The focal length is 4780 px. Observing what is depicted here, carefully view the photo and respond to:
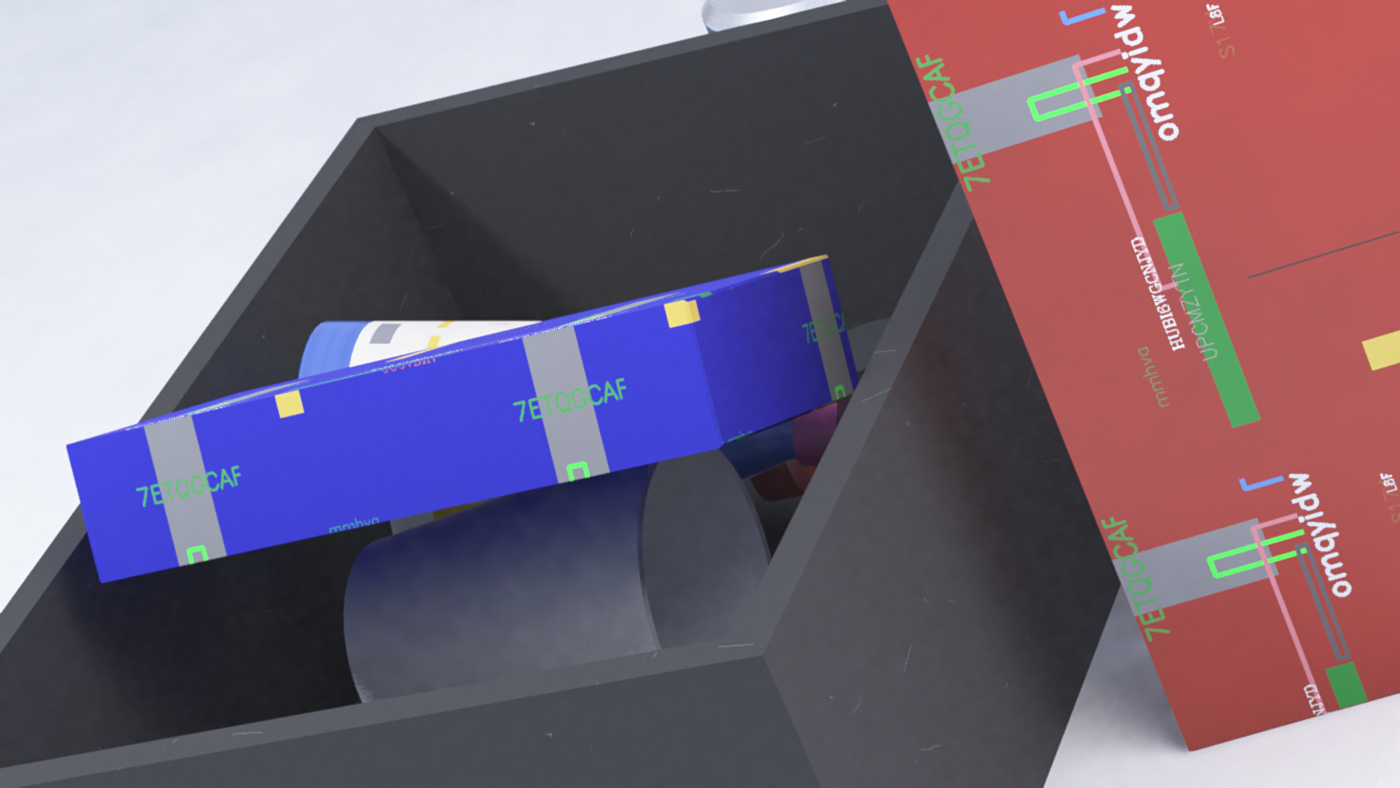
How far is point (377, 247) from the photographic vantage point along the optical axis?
1.503 meters

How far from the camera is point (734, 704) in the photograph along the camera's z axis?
112.1 centimetres

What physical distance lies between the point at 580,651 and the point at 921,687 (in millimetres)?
135

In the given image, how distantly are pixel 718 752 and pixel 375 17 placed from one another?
0.900 meters

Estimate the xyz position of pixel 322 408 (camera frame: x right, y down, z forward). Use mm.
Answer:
(-99, 4, 1255)

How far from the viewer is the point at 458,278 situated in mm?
1537

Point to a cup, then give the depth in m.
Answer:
[557, 578], 1.296 m

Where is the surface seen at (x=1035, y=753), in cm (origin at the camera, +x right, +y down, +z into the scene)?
(8.8, 9.4, 125.1)

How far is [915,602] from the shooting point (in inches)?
47.15

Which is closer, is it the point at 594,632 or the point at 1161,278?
the point at 1161,278

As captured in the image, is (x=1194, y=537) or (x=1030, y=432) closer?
(x=1194, y=537)

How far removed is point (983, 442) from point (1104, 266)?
97 mm

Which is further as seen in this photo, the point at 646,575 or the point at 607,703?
the point at 646,575

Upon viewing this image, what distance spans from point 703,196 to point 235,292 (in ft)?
0.509

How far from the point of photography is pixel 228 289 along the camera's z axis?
5.844 feet

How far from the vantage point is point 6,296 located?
1.864m

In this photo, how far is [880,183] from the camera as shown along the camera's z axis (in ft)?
4.833

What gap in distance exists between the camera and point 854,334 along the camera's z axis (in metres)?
1.464
